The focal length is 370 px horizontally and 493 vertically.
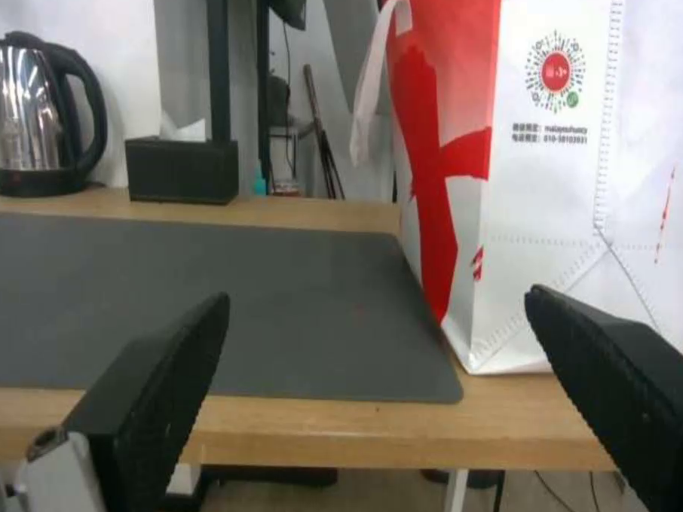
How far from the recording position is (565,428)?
0.875 ft

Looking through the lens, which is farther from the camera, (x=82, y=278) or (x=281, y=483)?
(x=281, y=483)

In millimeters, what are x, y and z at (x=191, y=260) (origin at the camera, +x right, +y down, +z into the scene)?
(-205, 5, 512)

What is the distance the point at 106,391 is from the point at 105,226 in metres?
0.648

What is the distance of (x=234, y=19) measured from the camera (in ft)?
4.061

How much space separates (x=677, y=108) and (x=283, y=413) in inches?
13.13

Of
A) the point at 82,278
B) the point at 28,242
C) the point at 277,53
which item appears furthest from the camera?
the point at 277,53

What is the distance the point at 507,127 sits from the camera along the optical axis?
0.279 meters

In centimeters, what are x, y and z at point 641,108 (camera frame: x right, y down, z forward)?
(22.1, -8.2, 26.9)

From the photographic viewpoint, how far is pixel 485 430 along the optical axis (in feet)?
0.866

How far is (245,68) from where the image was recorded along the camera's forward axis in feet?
4.471

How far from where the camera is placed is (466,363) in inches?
12.53

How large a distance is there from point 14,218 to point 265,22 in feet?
3.363

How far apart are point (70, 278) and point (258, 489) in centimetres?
98.2

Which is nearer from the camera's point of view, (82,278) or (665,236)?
(665,236)

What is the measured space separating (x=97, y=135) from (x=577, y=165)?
889 millimetres

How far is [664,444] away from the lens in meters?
0.071

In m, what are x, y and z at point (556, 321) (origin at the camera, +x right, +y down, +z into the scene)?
(0.061, 0.014, 0.103)

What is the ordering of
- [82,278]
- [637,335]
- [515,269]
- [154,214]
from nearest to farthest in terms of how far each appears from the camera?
[637,335], [515,269], [82,278], [154,214]

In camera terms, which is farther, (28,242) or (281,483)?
(281,483)

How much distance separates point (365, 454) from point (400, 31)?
271mm

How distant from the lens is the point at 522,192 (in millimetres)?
285

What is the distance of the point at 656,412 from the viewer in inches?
2.84
